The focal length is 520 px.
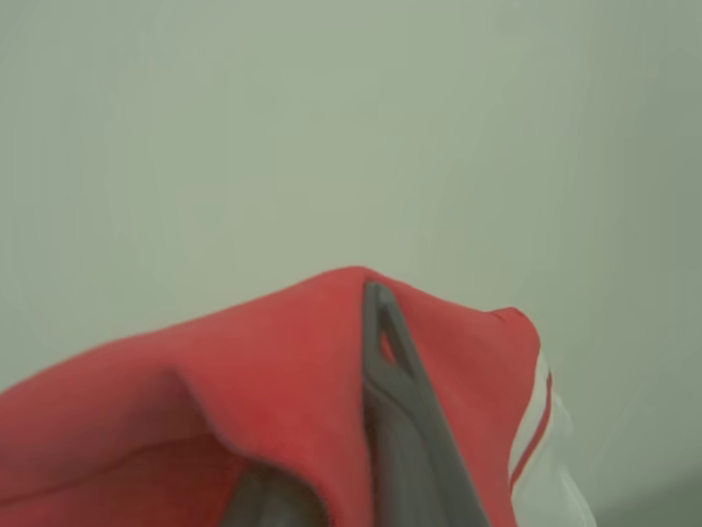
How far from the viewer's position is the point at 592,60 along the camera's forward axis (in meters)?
0.55

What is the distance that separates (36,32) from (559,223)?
53.3cm

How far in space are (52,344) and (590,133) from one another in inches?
23.11

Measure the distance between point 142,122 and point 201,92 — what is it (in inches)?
2.28

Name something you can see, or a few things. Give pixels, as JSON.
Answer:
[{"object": "red garment", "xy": [72, 456]}]

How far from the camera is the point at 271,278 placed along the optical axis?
19.91 inches

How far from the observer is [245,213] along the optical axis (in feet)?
1.64

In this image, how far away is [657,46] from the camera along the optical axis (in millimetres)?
568

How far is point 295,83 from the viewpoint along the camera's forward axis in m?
0.49

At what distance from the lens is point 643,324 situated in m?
0.62

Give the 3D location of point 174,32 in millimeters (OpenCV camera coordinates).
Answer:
(-154, -200, 460)

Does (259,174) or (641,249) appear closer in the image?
(259,174)

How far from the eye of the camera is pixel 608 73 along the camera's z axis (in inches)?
22.02

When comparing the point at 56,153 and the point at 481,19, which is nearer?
the point at 56,153

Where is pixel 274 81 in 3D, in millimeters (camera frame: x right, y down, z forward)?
(-72, -168, 487)

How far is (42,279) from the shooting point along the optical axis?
45.8 cm

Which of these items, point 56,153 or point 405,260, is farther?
point 405,260

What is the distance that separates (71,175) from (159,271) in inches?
4.27
